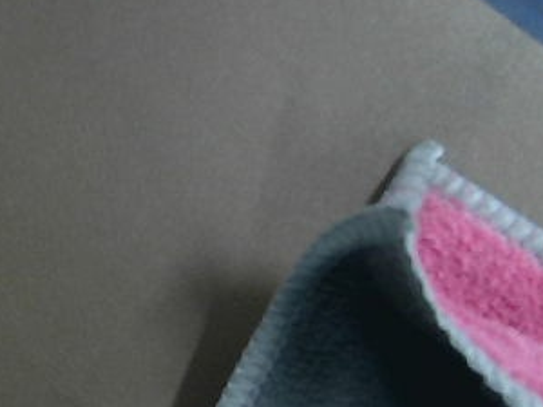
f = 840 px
the spot at (350, 114) depth (from camera): 17.2 cm
the spot at (261, 56) depth (from camera): 16.8 cm
the spot at (22, 299) depth (from camera): 15.5 cm
the spot at (444, 304) depth (from camera): 17.2 cm
